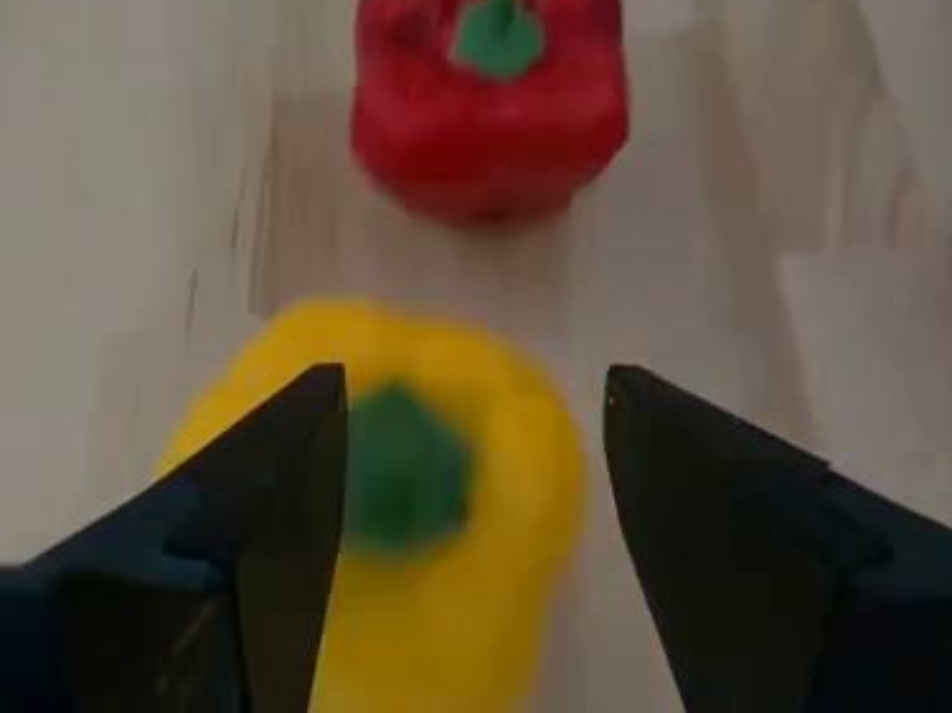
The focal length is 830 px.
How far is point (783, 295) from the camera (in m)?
0.219
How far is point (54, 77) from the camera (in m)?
0.261
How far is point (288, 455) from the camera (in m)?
0.078
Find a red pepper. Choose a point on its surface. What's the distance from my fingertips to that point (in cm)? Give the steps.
Where the fingertips would meet: pixel (487, 410), depth ≈ 11.0 cm
Red pepper: pixel (488, 64), depth ≈ 17.3 cm
Ahead = object depth − fingertip depth = 17.3 − 11.0 = 6.3 cm
Right of the fingertips ≈ 0.6 cm
Down from the fingertips ≈ -6.2 cm
Total distance = √(ahead² + right² + down²) = √(6.3² + 0.6² + (-6.2)²) = 8.9 cm
